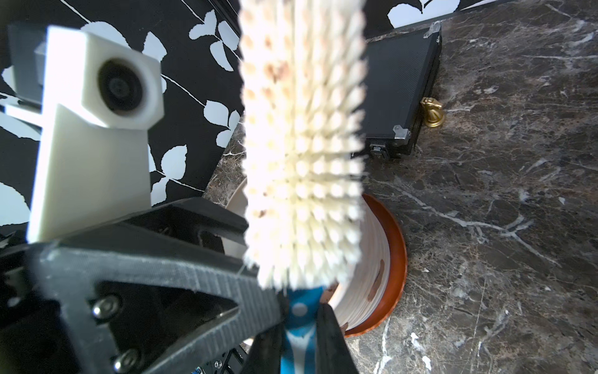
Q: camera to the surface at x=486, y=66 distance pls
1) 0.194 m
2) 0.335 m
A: 2
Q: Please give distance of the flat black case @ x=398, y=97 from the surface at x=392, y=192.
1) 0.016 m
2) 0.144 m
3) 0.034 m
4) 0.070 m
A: 2
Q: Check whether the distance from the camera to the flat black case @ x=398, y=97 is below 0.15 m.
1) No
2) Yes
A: 1
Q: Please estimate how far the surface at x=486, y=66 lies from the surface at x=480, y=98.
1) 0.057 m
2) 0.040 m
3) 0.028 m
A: 1
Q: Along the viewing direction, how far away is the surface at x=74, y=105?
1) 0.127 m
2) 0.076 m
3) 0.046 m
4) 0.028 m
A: 2
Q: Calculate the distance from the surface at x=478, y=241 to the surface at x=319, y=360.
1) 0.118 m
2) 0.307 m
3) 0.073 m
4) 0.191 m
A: 2
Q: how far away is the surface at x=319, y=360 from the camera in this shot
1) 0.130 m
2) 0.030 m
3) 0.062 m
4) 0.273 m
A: 3
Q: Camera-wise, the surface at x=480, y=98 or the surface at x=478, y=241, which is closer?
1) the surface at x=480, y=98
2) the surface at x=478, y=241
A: 2
